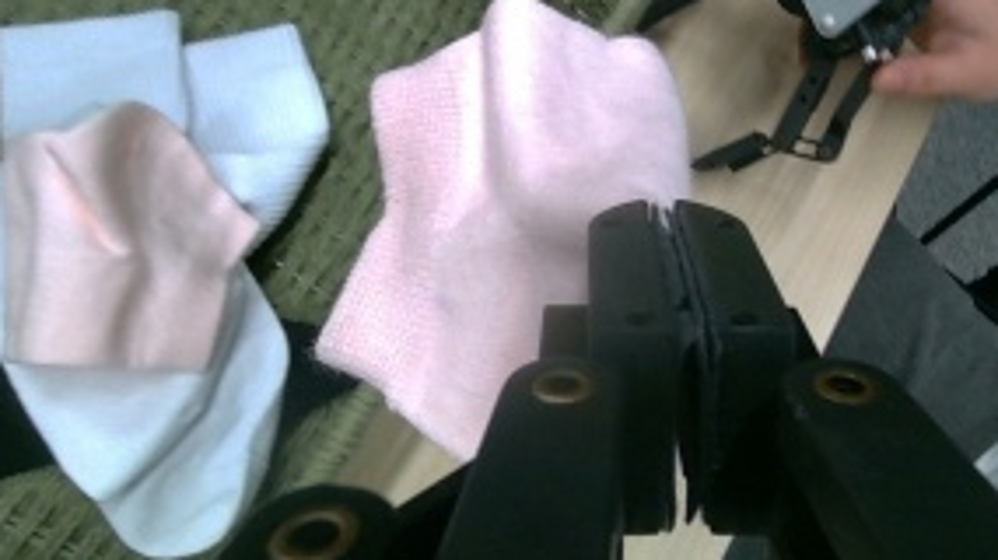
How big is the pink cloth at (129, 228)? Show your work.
True span ~ 9.0 cm
Opposite edges: (129, 106), (129, 365)
Apparent span = 365 - 106 = 259 px
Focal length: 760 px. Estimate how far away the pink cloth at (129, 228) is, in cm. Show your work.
Depth = focal length * true span / apparent span = 760 * 9.0 / 259 = 26.4 cm
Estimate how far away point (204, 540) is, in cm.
27.4
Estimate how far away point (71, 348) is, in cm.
24.5
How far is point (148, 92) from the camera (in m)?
0.31
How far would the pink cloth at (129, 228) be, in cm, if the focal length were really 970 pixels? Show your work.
Depth = focal length * true span / apparent span = 970 * 9.0 / 259 = 33.7 cm
